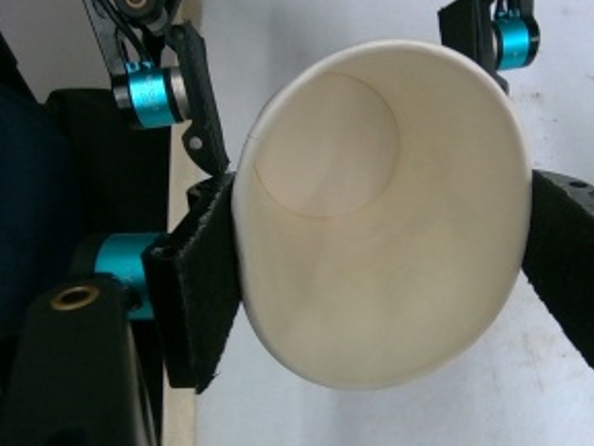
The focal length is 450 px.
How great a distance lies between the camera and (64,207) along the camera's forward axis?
314 mm

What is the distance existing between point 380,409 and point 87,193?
0.869ft

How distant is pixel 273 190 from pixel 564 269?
83 millimetres

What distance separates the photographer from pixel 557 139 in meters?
0.260

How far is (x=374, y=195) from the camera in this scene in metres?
0.136

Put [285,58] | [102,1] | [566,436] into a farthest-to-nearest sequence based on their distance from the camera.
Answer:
[285,58]
[566,436]
[102,1]

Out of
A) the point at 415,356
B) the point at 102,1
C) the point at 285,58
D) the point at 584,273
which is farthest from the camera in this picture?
the point at 285,58

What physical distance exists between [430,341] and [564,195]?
1.70 inches

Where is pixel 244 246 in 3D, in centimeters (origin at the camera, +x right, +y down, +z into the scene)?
(-1.0, 0.5, 8.9)

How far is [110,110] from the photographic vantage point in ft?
1.255

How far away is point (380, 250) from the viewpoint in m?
0.122

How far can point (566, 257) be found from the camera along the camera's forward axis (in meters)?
0.080

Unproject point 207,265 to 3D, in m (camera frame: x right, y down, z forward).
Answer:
(-0.015, 0.007, 0.079)

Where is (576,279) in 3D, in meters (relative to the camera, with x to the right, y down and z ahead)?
(0.051, 0.010, 0.077)

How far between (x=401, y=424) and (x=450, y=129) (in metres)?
0.153

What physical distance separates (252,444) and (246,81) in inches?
7.72

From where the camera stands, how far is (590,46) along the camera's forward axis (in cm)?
28.8

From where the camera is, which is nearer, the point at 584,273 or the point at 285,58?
the point at 584,273

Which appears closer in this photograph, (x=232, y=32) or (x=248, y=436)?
(x=248, y=436)

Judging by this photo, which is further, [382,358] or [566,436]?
[566,436]

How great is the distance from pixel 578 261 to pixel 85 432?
7.9 cm

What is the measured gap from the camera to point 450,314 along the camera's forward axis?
10.1cm

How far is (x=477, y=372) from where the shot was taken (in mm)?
210
